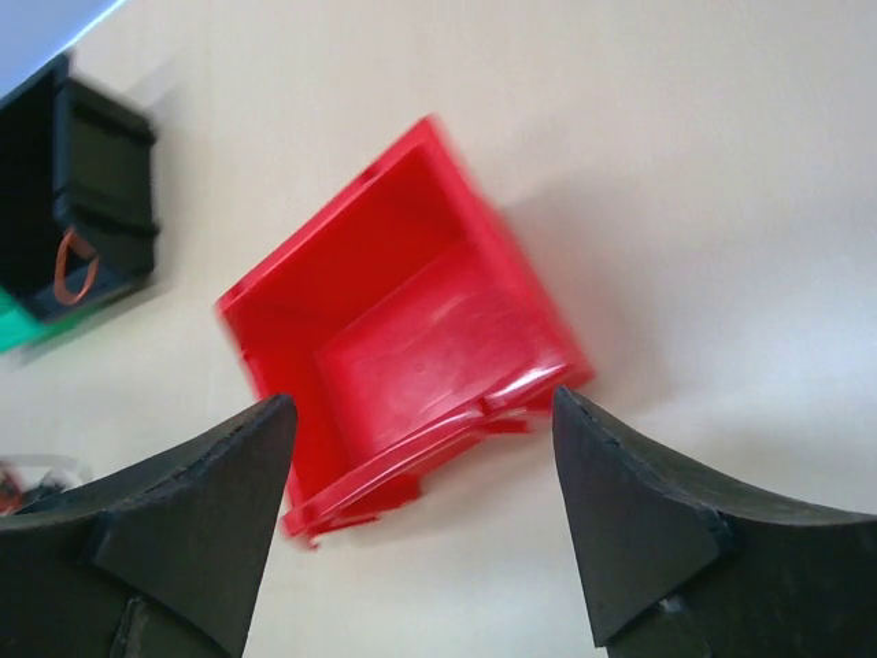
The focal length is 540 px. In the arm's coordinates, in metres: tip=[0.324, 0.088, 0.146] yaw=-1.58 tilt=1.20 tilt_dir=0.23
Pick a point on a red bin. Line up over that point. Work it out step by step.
Red bin: at (415, 339)
Going straight down, the gripper lands at: (489, 415)
Error right in the image: about -0.080 m
Error up in the image: about 0.053 m
Image right, in the arm's axes = (cos(yaw), sin(yaw)) = (cos(-1.58), sin(-1.58)) = (-0.009, -1.000)
Image up, in the arm's axes = (-sin(yaw), cos(yaw)) = (1.000, -0.009)
Move = error right * image right + error up * image up = -0.080 * (-0.009, -1.000) + 0.053 * (1.000, -0.009) = (0.054, 0.080) m
Target = tip + move = (0.324, 0.088) + (0.054, 0.080) = (0.378, 0.168) m
Length of the move = sqrt(0.054^2 + 0.080^2) = 0.097 m
Lined up before moving (within 0.02 m)? 0.097 >= 0.02, so no
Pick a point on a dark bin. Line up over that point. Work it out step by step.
Dark bin: at (77, 226)
Going straight down, the gripper lands at: (489, 415)
Error right in the image: about -0.297 m
Error up in the image: about 0.143 m
Image right, in the arm's axes = (cos(yaw), sin(yaw)) = (cos(-1.58), sin(-1.58)) = (-0.009, -1.000)
Image up, in the arm's axes = (-sin(yaw), cos(yaw)) = (1.000, -0.009)
Move = error right * image right + error up * image up = -0.297 * (-0.009, -1.000) + 0.143 * (1.000, -0.009) = (0.146, 0.296) m
Target = tip + move = (0.324, 0.088) + (0.146, 0.296) = (0.470, 0.384) m
Length of the move = sqrt(0.146^2 + 0.296^2) = 0.330 m
Lined up before moving (within 0.02 m)? 0.330 >= 0.02, so no
